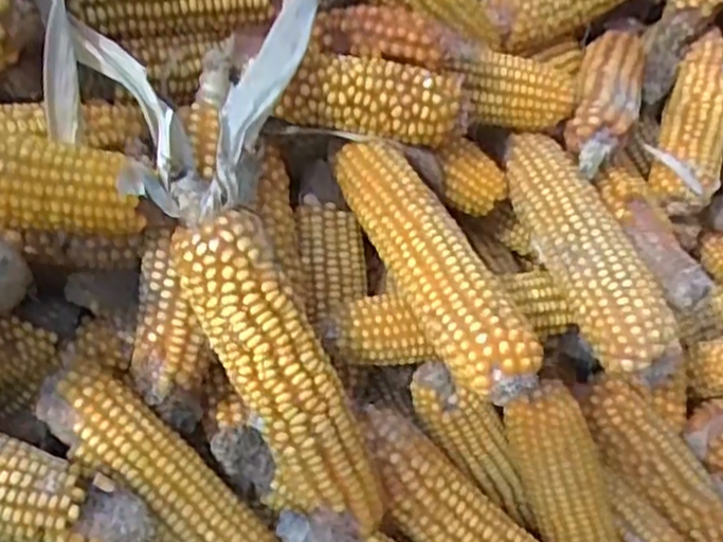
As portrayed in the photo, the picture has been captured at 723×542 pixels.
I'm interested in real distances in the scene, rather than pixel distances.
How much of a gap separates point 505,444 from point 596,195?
0.544 feet

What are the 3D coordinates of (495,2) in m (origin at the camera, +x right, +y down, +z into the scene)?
(0.089, -0.178, 0.507)

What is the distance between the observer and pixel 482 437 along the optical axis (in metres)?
0.467

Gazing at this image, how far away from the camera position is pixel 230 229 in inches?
14.46

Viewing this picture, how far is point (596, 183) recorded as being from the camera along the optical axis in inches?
19.31

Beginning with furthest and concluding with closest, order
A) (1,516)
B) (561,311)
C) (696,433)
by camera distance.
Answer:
(696,433) → (561,311) → (1,516)

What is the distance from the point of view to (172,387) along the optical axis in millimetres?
410

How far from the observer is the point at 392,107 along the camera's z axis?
1.425ft

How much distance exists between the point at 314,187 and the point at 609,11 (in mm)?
261

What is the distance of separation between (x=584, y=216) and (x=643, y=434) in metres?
0.173

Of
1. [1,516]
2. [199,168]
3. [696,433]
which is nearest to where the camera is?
[1,516]

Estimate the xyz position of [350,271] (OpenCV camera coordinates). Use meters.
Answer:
(-0.007, 0.000, 0.474)

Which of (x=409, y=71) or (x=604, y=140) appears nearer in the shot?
(x=409, y=71)

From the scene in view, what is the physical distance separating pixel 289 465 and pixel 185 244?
0.122m

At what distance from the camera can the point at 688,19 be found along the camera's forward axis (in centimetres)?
57.5

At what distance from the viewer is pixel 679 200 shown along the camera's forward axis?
546 mm

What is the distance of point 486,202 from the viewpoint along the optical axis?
49.7cm

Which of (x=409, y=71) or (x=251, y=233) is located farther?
(x=409, y=71)

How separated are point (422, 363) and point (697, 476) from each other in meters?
0.229

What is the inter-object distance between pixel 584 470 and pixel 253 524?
0.201 m

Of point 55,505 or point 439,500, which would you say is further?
point 439,500

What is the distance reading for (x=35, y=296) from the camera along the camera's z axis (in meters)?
0.416

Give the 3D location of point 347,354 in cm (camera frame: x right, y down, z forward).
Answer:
(-0.8, 4.7, 43.4)
